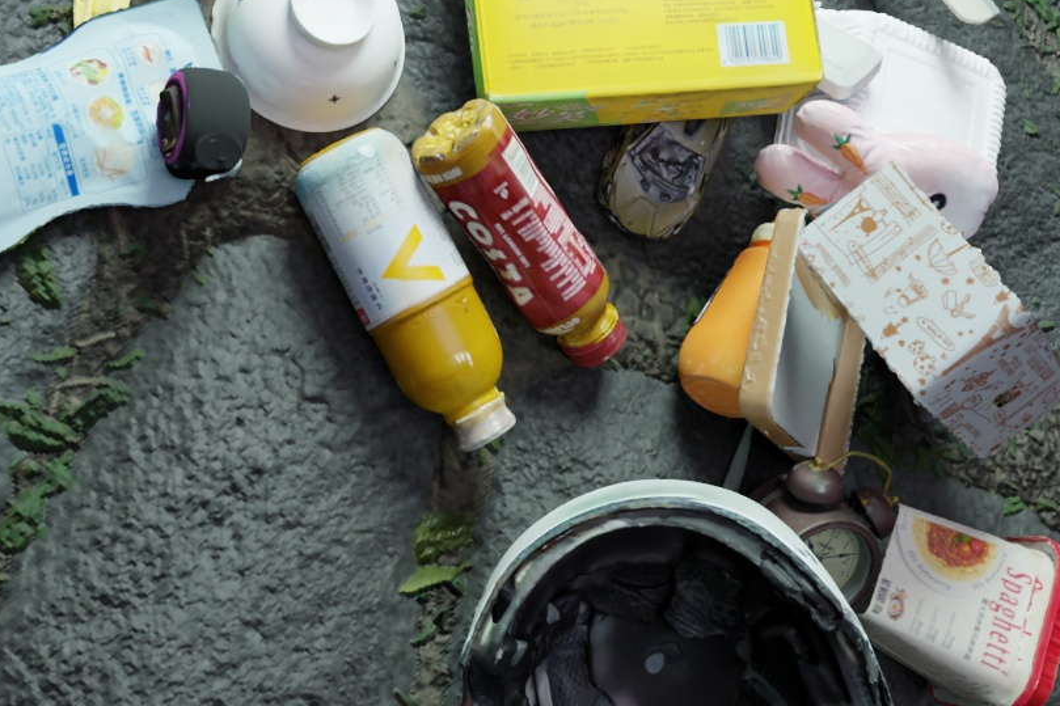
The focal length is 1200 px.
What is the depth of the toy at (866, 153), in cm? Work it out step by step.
Edges: (763, 148), (983, 222)
True size ≈ 15.6 cm
Size in pixels = √((983 − 763)² + (222 − 148)²) = 232 px
Depth = focal length × true size / size in pixels = 1200 × 15.6 / 232 = 80.7 cm
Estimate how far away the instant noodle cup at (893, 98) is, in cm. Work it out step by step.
Edges: (779, 116), (1004, 116)
True size ≈ 16.2 cm
Size in pixels = 1004 − 779 = 225 px
Depth = focal length × true size / size in pixels = 1200 × 16.2 / 225 = 86.4 cm
